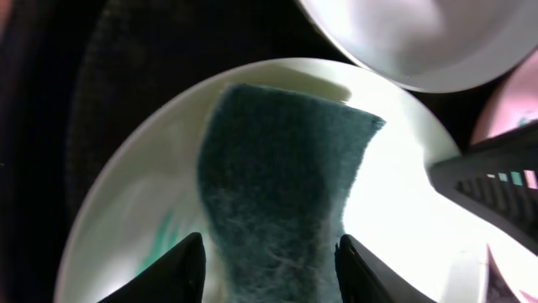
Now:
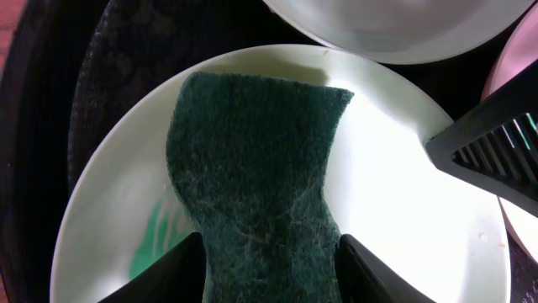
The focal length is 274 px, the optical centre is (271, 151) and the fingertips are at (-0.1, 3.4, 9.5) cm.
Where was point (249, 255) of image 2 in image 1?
[280, 278]
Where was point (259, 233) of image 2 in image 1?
[293, 257]
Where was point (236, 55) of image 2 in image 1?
[273, 65]
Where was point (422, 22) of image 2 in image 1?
[438, 49]
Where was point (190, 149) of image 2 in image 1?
[225, 166]
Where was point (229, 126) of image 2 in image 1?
[272, 146]
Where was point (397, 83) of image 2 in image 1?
[417, 110]
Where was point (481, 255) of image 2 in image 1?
[461, 268]
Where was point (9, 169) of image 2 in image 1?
[6, 168]
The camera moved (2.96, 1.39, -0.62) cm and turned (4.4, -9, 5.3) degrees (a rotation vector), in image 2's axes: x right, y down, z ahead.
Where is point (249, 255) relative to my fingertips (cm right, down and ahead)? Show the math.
In image 1: (280, 278)
Lens distortion: small
Without the rotation = (280, 278) rotated by (-4.4, 9, -5.3) degrees = (338, 304)
Parallax in x = 338 - 249 = 89 px
Pixels from centre = 338 - 271 = 67 px
Depth = (focal length * move right - pixels from centre * move ahead) / parallax = (274 * 2.96 - 67 * (-0.62)) / 89 = (811.04 - (-41.54)) / 89 = 852.58 / 89 = 9.6 cm
Right of the camera = (x - centre x) * depth / focal length = (249 - 271) * 9.6 / 274 = -0.8 cm
Down from the camera = (y - centre y) * depth / focal length = (255 - 151) * 9.6 / 274 = 3.6 cm
Offset = (right, down, depth) - fingertips = (-0.8, 3.6, 9.6) - (-0.1, 3.4, 9.5) = (-0.7, 0.2, 0.1) cm
Is that point where the fingertips would close? yes
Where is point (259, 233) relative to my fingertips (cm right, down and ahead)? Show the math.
In image 1: (293, 257)
Lens distortion: small
Without the rotation = (293, 257) rotated by (-4.4, 9, -5.3) degrees = (350, 281)
Parallax in x = 350 - 259 = 91 px
Pixels from centre = 350 - 271 = 79 px
Depth = (focal length * move right - pixels from centre * move ahead) / parallax = (274 * 2.96 - 79 * (-0.62)) / 91 = (811.04 - (-48.98)) / 91 = 860.02 / 91 = 9.5 cm
Right of the camera = (x - centre x) * depth / focal length = (259 - 271) * 9.5 / 274 = -0.4 cm
Down from the camera = (y - centre y) * depth / focal length = (233 - 151) * 9.5 / 274 = 2.8 cm
Offset = (right, down, depth) - fingertips = (-0.4, 2.8, 9.5) - (-0.1, 3.4, 9.5) = (-0.3, -0.6, 0.0) cm
Is that point where the fingertips would close? yes
